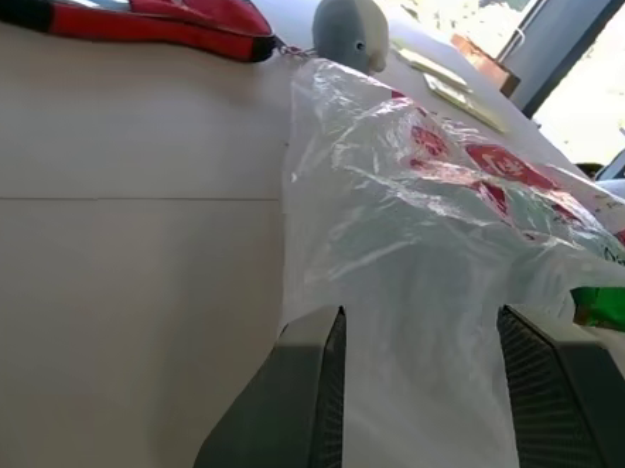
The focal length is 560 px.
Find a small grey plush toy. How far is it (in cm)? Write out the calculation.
Location: (348, 23)
Edges: (314, 16), (388, 40)
Size in pixels = sqrt((388 - 314)**2 + (40 - 16)**2) = 78 px
Physical size ~ 7.2 cm
Distance = focal length * physical size / size in pixels = 560 * 7.2 / 78 = 51.7 cm
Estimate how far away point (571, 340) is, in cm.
8.0
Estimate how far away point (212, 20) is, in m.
0.402
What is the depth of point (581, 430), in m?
0.067
